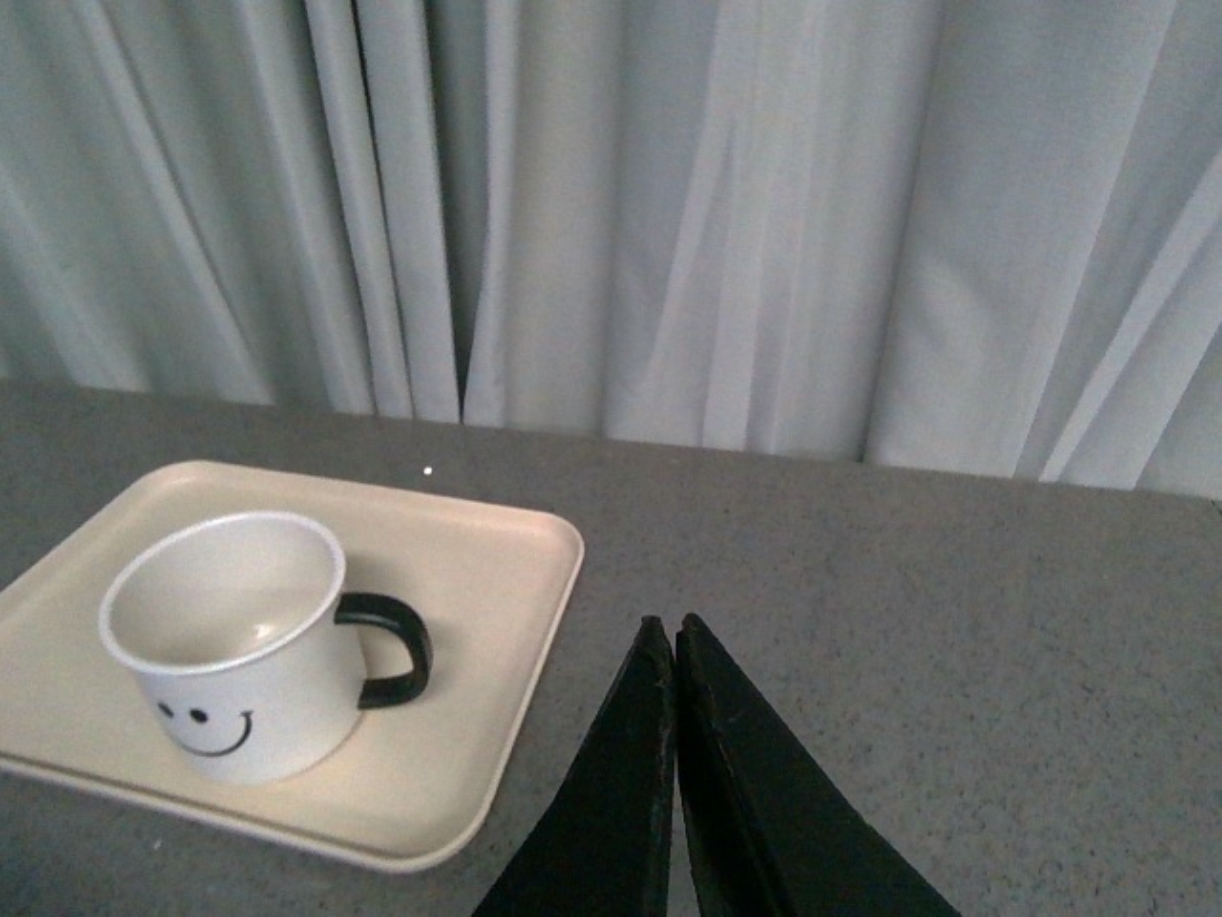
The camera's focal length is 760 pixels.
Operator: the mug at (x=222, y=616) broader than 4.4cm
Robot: yes
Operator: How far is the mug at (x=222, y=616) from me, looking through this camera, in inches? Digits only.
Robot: 14.4
